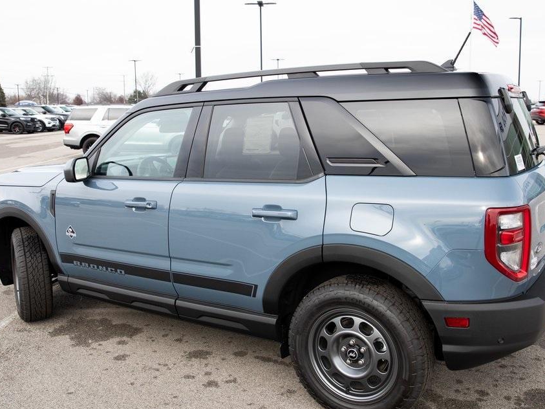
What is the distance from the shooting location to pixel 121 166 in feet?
12.9

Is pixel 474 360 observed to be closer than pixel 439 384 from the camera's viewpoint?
Yes

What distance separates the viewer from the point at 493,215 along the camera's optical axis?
2.56m

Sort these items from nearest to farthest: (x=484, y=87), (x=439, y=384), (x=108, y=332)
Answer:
(x=484, y=87) → (x=439, y=384) → (x=108, y=332)

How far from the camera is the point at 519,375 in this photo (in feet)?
11.3

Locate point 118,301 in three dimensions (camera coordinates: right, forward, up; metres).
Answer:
(-1.06, 3.84, -0.67)

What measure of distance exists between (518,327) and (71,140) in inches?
700

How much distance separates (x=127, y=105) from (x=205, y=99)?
16.1 metres

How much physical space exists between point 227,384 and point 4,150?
22.2 metres

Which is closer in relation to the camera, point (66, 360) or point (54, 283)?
point (66, 360)

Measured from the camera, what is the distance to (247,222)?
3.16 metres

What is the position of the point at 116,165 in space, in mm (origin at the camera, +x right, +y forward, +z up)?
(-1100, 3945, 276)

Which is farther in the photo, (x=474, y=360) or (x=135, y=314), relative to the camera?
(x=135, y=314)

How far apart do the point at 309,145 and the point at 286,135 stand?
0.59 feet

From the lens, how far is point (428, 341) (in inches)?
111

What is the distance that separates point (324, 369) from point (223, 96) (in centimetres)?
173

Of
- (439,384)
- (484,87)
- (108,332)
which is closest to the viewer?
(484,87)

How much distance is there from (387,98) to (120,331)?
8.75ft

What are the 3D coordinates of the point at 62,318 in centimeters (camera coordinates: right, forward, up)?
(-171, 452, -92)

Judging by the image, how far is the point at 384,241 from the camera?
9.01ft

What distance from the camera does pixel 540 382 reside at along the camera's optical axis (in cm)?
336

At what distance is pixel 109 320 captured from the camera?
176 inches

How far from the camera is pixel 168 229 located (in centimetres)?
347
